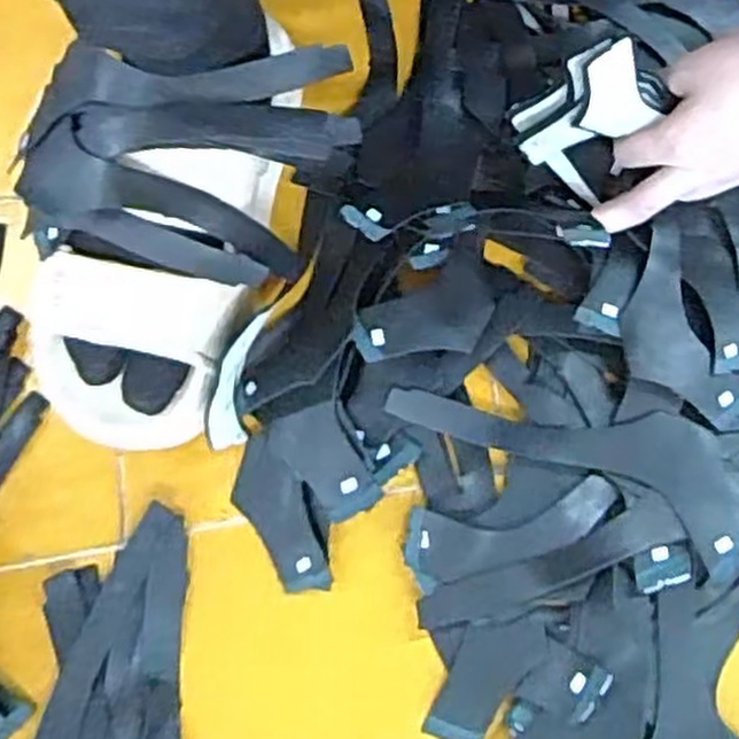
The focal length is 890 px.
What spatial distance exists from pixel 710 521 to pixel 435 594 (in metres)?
0.140

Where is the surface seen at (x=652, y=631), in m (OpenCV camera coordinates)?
(0.139, 0.124, 0.445)

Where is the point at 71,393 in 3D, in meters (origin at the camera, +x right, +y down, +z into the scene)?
(-0.144, 0.007, 0.479)

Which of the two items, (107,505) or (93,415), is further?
(107,505)

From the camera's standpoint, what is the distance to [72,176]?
1.462 ft

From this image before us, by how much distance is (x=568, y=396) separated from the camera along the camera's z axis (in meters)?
0.470

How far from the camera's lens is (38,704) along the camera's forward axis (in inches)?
19.54

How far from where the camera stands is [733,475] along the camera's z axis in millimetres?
443

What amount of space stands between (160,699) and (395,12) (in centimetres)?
39.2

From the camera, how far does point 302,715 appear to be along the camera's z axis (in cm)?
47.8

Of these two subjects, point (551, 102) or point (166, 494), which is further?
point (166, 494)

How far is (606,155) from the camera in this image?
474mm

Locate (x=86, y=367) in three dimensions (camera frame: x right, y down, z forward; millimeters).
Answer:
(-136, -5, 473)

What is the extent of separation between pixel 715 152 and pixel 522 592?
239 mm

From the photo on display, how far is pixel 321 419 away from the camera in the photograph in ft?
1.567

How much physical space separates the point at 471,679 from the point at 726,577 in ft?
0.438

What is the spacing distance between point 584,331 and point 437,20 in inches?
8.42

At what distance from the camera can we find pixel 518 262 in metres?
0.493

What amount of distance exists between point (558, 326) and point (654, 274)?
0.059 m

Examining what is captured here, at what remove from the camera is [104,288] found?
45.4 cm
